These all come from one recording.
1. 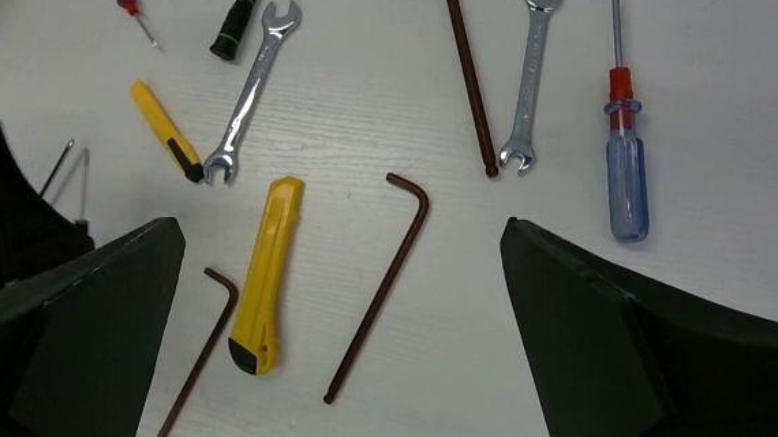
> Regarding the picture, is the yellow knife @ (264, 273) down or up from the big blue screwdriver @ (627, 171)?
down
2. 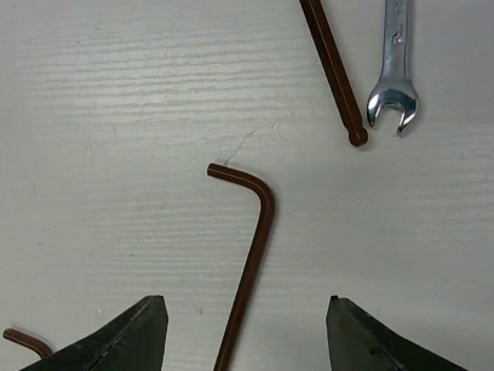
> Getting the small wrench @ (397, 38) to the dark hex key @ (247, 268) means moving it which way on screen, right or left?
left
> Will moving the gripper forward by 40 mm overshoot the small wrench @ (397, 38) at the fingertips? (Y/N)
N
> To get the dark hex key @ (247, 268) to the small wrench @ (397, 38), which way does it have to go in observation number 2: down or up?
up
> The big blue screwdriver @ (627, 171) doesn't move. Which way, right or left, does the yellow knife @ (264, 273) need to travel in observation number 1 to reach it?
right
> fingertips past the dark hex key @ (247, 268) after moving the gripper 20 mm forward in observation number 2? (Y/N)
N
